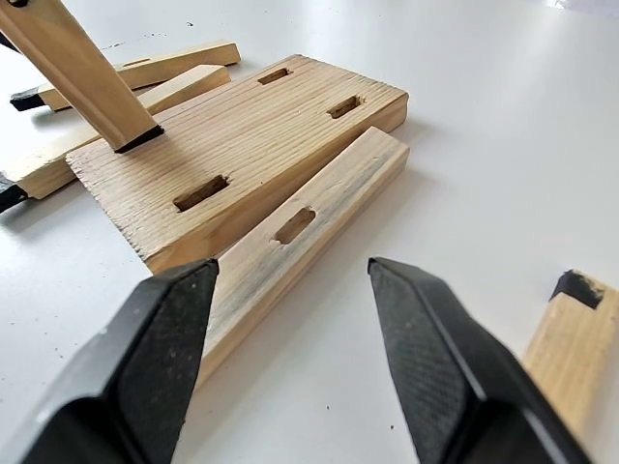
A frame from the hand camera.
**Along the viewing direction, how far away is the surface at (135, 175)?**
Approximately 17.2 cm.

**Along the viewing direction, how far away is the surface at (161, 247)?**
Approximately 13.7 cm.

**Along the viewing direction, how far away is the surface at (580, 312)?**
Approximately 12.0 cm.

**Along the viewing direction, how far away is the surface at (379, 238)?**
Approximately 16.6 cm.

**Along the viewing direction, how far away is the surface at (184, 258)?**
Approximately 14.6 cm.

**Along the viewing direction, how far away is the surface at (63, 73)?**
Approximately 16.0 cm.

